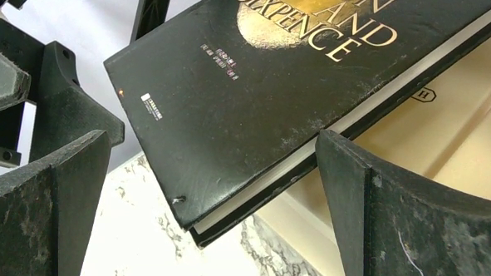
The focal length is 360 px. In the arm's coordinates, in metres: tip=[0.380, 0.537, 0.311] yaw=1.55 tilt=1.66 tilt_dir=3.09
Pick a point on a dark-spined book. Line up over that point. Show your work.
Dark-spined book: pixel (291, 58)
Going straight down, the gripper lands at: (216, 146)
Gap right in the image ≈ 0.039 m
Gap up in the image ≈ 0.041 m
Image right, in the arm's axes = (cos(yaw), sin(yaw)) = (cos(1.55), sin(1.55)) = (0.021, 1.000)
Image up, in the arm's axes = (-sin(yaw), cos(yaw)) = (-1.000, 0.021)
Move = gap right · image right + gap up · image up = 0.039 · (0.021, 1.000) + 0.041 · (-1.000, 0.021) = (-0.040, 0.040) m
Target = tip + move = (0.380, 0.537) + (-0.040, 0.040) = (0.340, 0.577) m
Distance to move = √((-0.040)² + 0.040²) = 0.057 m
Lined up before moving (within 0.02 m)? 0.057 ≥ 0.02, so no
